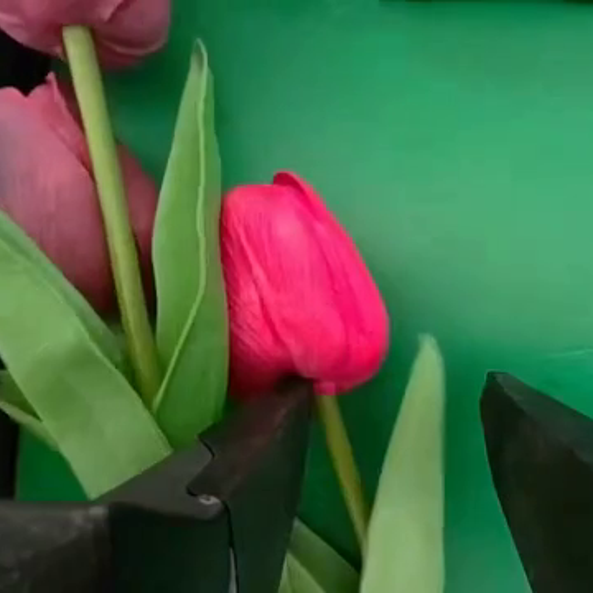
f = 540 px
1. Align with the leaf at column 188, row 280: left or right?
left
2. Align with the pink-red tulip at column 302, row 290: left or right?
left
